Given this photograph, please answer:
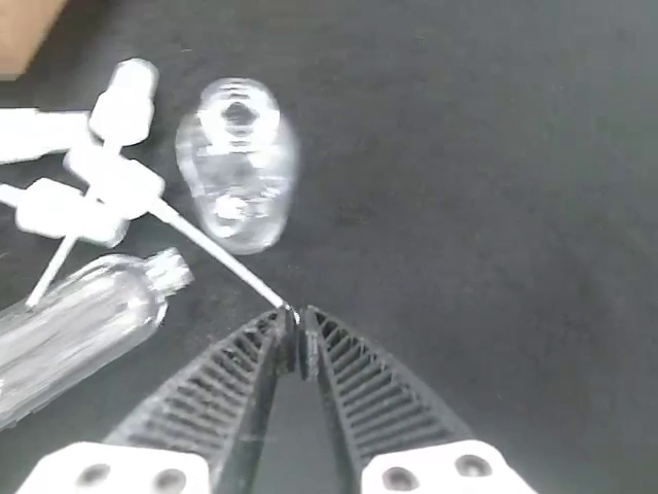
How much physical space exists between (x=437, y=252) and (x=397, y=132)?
0.074m

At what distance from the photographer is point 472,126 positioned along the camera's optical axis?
0.278 metres

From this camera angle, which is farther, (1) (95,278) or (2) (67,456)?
(1) (95,278)

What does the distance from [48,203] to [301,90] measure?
0.468ft

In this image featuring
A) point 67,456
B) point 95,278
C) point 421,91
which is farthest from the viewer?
point 421,91

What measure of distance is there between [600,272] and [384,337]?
136mm

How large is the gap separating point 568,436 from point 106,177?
10.52 inches

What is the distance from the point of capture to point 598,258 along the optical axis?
27.1 centimetres

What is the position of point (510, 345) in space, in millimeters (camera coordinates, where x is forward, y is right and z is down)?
(250, 101, 55)

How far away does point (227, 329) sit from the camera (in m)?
0.226

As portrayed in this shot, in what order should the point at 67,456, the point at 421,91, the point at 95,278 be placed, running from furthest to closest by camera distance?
the point at 421,91 → the point at 95,278 → the point at 67,456

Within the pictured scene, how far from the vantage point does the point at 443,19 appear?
0.294 metres

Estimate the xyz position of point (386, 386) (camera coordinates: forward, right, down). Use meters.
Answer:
(0.097, 0.013, 0.030)

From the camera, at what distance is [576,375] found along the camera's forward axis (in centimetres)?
25.2

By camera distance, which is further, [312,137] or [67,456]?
[312,137]

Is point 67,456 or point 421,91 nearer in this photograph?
point 67,456

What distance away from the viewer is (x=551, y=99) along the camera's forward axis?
292mm

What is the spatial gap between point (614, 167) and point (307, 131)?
0.627 ft

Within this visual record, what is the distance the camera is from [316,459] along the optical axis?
218 mm

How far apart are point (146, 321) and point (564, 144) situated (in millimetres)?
259

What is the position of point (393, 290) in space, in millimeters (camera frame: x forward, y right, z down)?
(246, 38, 25)

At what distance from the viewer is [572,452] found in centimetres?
24.2

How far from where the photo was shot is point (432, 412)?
8.9 cm
